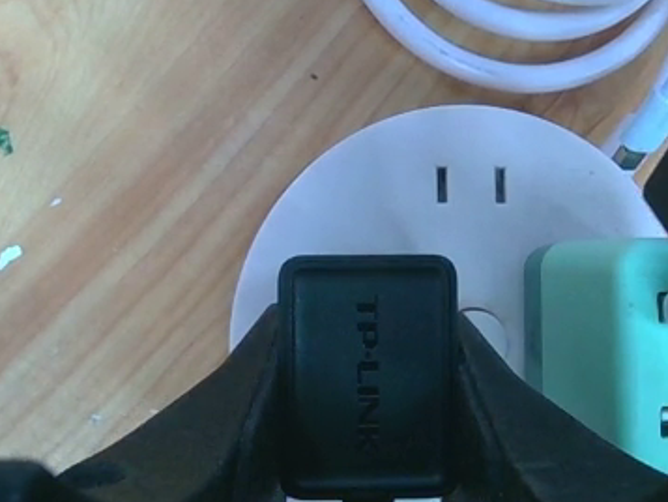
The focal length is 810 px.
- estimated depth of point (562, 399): 143 mm
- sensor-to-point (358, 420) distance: 113 mm
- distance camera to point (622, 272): 125 mm
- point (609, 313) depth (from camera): 127 mm
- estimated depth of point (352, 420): 113 mm
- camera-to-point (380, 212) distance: 166 mm
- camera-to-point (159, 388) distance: 187 mm
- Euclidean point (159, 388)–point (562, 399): 91 mm
